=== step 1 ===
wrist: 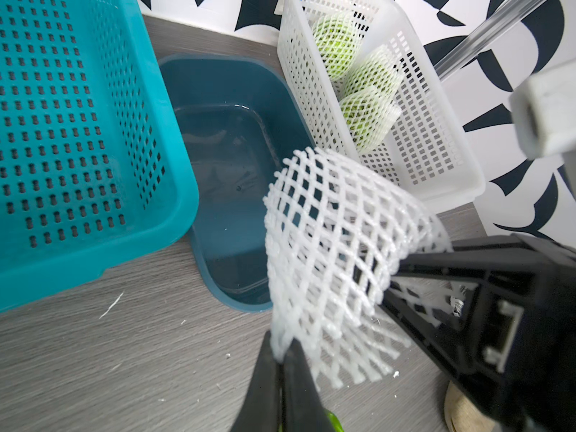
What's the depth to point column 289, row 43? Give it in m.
0.337
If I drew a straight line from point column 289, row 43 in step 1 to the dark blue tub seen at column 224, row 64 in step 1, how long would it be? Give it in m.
0.131
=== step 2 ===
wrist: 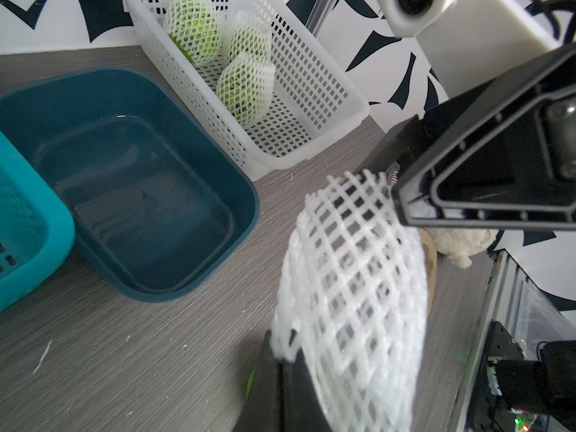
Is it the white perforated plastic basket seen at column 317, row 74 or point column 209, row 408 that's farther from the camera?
white perforated plastic basket seen at column 317, row 74
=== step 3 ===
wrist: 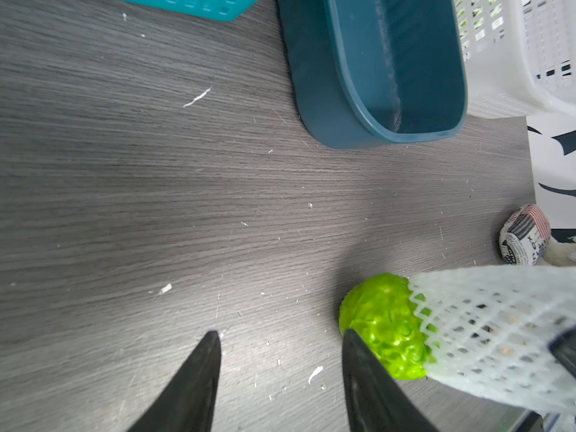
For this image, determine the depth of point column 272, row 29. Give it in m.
0.192
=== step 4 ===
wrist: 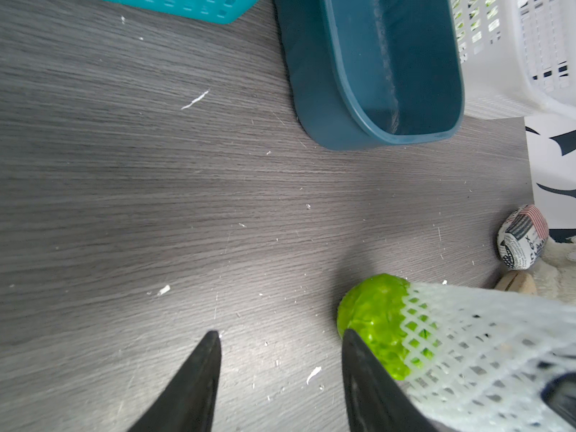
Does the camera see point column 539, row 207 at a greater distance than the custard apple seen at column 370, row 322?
yes
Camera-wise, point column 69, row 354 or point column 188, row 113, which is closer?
point column 69, row 354
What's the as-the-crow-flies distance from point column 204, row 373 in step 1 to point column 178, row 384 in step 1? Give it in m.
0.023
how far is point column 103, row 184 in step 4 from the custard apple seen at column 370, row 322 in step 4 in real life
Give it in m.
0.187
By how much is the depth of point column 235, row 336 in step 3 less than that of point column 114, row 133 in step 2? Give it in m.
0.133
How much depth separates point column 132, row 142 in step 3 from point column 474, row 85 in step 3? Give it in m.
0.111
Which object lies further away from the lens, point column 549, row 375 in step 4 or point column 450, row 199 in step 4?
point column 450, row 199 in step 4
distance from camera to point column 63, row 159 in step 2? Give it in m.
0.258
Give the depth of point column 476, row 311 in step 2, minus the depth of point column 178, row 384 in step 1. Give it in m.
0.272
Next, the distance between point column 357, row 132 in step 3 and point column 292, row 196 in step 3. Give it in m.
0.065
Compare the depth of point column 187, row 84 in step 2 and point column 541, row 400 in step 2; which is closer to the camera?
point column 187, row 84 in step 2
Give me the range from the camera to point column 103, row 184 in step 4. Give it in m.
0.128
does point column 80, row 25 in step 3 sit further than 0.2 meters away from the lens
no
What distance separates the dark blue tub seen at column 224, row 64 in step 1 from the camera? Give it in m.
0.257
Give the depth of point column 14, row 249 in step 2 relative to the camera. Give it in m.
0.211
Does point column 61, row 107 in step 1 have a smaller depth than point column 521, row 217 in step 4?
yes
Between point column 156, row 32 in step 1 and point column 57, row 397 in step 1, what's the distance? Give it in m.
0.377
